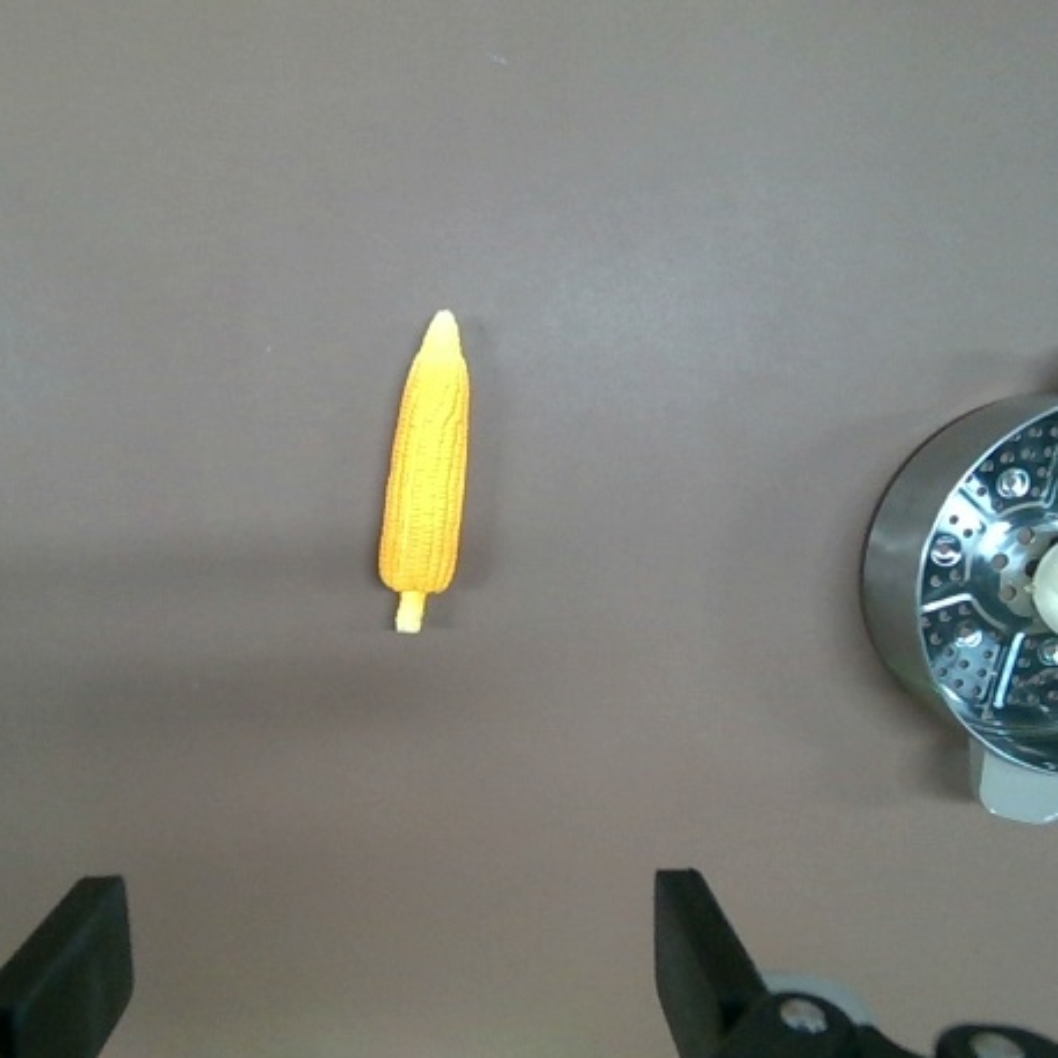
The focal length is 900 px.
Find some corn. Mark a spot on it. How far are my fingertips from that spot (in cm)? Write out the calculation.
Where the fingertips would meet: pixel (395, 883), depth: about 16.4 cm
Corn: pixel (430, 449), depth: about 56.7 cm
Ahead = object depth - fingertip depth = 56.7 - 16.4 = 40.3 cm
Right of the fingertips: about -0.4 cm
Down from the fingertips: about -12.9 cm
Straight-line distance = sqrt(ahead^2 + right^2 + down^2) = sqrt(40.3^2 + (-0.4)^2 + (-12.9)^2) = 42.3 cm
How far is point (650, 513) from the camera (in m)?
0.61
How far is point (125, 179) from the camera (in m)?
0.58
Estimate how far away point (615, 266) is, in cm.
58.3
